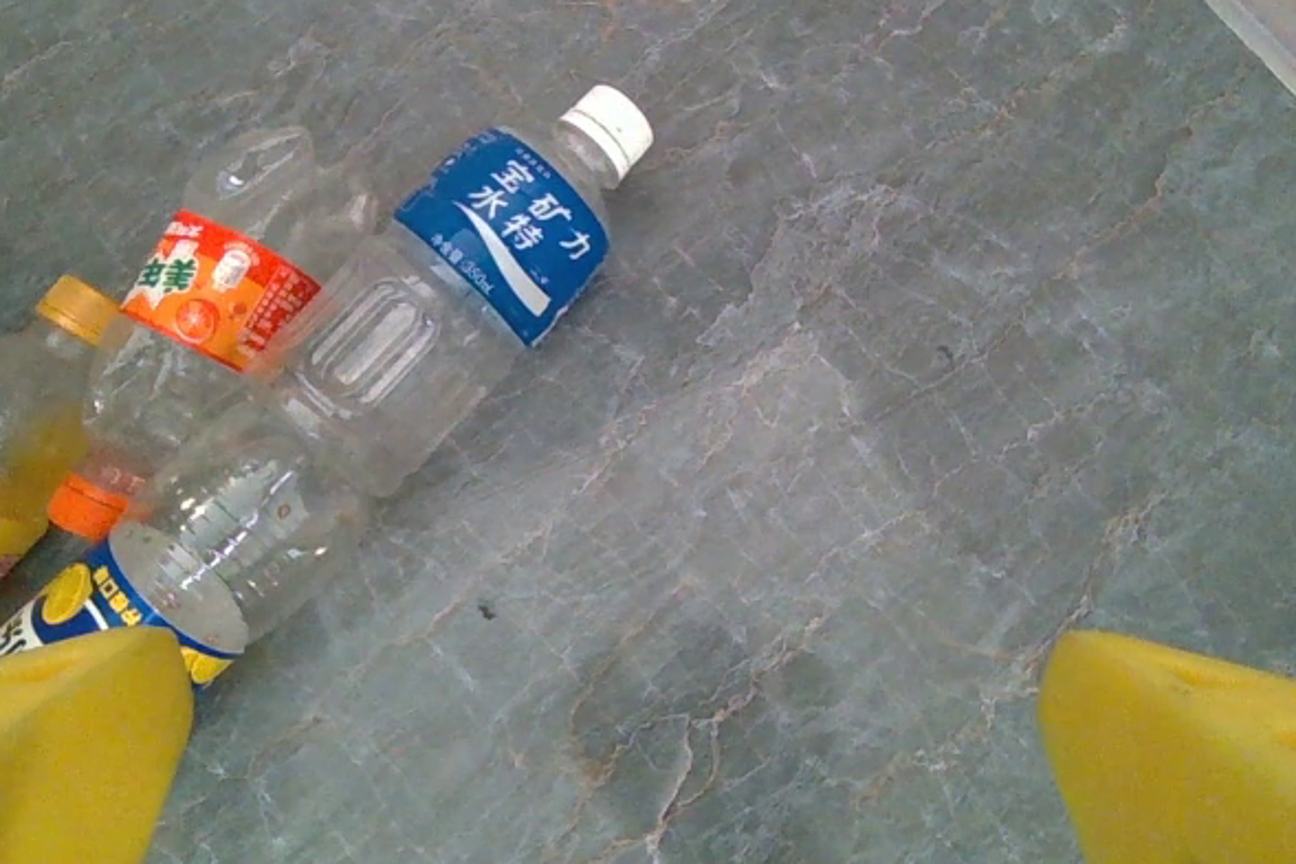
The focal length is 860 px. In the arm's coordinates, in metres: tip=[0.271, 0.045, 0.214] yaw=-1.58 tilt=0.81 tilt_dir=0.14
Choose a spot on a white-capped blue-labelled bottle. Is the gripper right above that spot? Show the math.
White-capped blue-labelled bottle: pixel (476, 256)
Spot straight below the gripper: (706, 658)
Error right in the picture ≈ -0.066 m
Error up in the picture ≈ 0.120 m
Picture right, in the arm's axes = (cos(yaw), sin(yaw)) = (cos(-1.58), sin(-1.58)) = (-0.009, -1.000)
Picture up, in the arm's axes = (-sin(yaw), cos(yaw)) = (1.000, -0.009)
Move = error right · picture right + error up · picture up = -0.066 · (-0.009, -1.000) + 0.120 · (1.000, -0.009) = (0.121, 0.065) m
Target = tip + move = (0.271, 0.045) + (0.121, 0.065) = (0.392, 0.110) m
Length of the move = √(0.121² + 0.065²) = 0.137 m
Lined up (within 0.02 m)? 0.137 ≥ 0.02, so no
